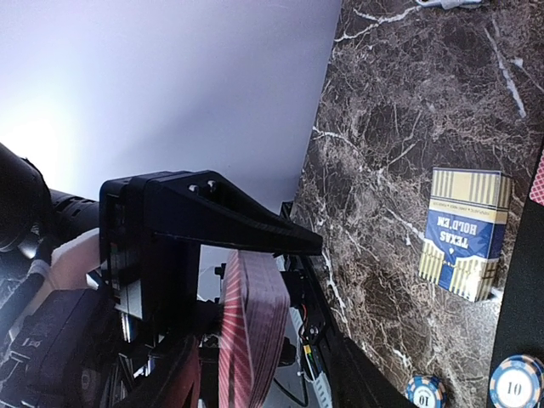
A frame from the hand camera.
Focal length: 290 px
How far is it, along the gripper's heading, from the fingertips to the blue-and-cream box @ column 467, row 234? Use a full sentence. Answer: Moving straight along its axis, the tool tip reaches the level of the blue-and-cream box @ column 467, row 234 after 83 millimeters.
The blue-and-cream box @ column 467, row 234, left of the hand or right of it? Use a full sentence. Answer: Horizontally, the blue-and-cream box @ column 467, row 234 is offset from the gripper to the right.
